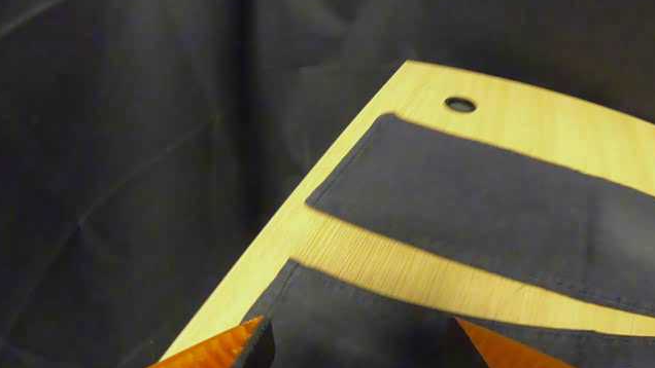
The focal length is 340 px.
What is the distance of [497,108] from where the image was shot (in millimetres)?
484

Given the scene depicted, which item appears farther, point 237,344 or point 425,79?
point 425,79

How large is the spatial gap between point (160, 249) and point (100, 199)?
0.685ft

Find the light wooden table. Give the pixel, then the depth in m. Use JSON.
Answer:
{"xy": [593, 140], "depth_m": 0.401}

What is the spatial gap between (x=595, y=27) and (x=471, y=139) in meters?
0.413

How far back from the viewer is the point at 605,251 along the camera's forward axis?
0.256m

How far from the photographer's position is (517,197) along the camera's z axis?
1.099 ft

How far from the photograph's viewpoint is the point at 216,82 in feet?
2.160

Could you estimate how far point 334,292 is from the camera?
27.3 centimetres

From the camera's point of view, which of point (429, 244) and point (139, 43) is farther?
point (139, 43)

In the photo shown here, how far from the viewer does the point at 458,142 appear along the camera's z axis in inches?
16.52

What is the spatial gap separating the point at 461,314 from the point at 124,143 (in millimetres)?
620

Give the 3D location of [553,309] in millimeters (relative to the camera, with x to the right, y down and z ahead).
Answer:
(200, 129, 223)

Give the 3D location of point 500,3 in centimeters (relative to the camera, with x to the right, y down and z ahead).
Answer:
(33.0, -41.2, 49.4)

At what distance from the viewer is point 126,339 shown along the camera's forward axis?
651 millimetres

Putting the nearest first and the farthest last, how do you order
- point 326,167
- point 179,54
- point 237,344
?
point 237,344
point 326,167
point 179,54

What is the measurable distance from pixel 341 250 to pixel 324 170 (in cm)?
13.2

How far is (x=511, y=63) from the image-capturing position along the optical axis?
22.79 inches
